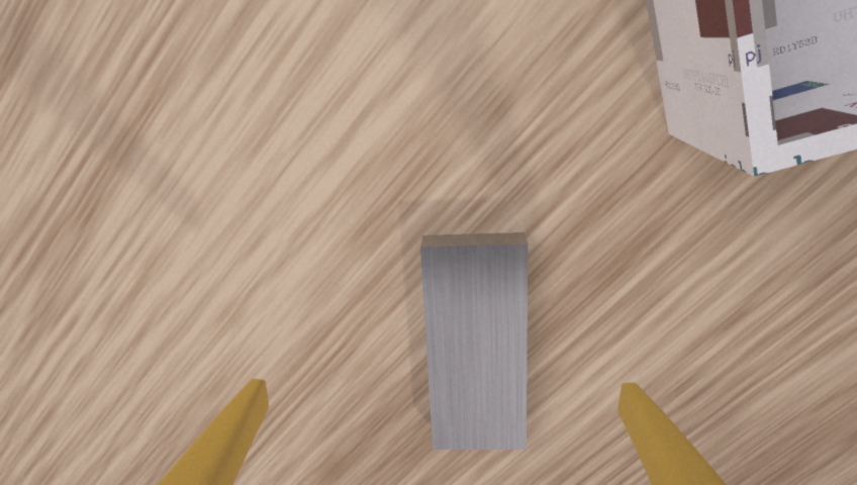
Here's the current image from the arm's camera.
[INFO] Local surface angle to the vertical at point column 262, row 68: 90 deg
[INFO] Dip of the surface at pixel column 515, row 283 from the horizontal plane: 0 deg
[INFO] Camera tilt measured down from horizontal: 69 deg
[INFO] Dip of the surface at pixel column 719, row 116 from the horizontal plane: 90 deg
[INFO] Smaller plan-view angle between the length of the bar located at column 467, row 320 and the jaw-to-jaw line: 87 deg
